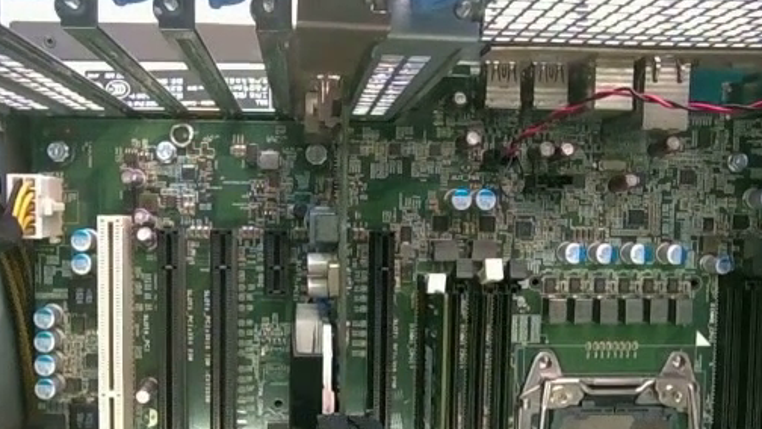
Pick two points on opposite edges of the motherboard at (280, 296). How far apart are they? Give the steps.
True span ≈ 27.6 cm
Opposite edges: (37, 282), (722, 322)
Apparent span = √((722 - 37)² + (322 - 282)²) = 686 px
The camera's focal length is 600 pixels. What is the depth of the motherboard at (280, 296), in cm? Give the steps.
Distance from the camera = focal length · true span / apparent span = 600 · 27.6 / 686 = 24.1 cm
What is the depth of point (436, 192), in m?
0.24
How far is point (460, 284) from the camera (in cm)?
22.5
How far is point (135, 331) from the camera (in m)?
0.23
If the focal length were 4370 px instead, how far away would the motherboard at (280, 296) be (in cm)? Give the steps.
Distance from the camera = focal length · true span / apparent span = 4370 · 27.6 / 686 = 175.8 cm
